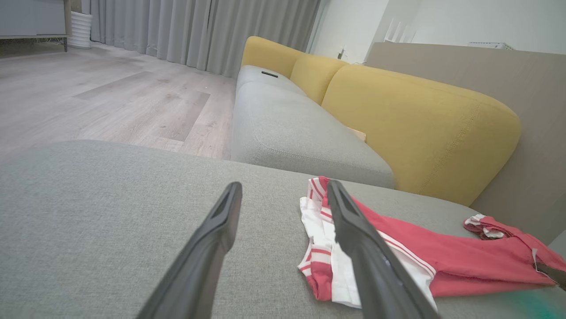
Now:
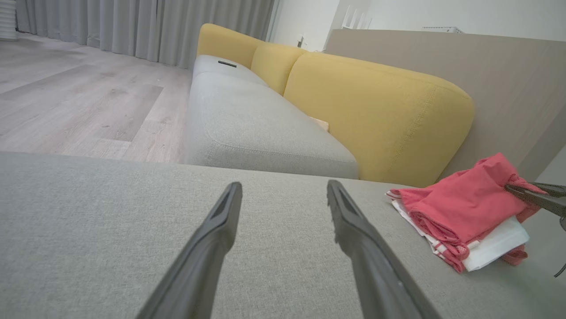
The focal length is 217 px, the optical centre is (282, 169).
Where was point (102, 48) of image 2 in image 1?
[158, 56]
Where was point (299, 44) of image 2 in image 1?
[339, 56]
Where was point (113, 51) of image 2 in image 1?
[168, 60]
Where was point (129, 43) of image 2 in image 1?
[182, 53]
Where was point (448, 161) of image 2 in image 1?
[490, 179]
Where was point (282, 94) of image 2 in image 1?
[320, 104]
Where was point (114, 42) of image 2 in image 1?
[169, 51]
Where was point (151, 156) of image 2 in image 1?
[200, 155]
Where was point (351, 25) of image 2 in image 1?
[393, 39]
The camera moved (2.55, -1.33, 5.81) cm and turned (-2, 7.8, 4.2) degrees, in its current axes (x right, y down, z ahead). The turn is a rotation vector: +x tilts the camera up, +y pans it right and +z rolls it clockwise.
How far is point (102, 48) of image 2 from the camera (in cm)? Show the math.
Match in image 1: (158, 56)
Lens distortion: too large to triangulate
Depth: about 268.8 cm
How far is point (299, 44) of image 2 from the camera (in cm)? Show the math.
Match in image 1: (339, 56)
Lens distortion: small
Corrected for the turn = (339, 56) rotated by (2, -7.8, -4.2) degrees = (301, 46)
Shift in x = 301 - 299 = 2 px, too small to triangulate
Depth: about 219.5 cm
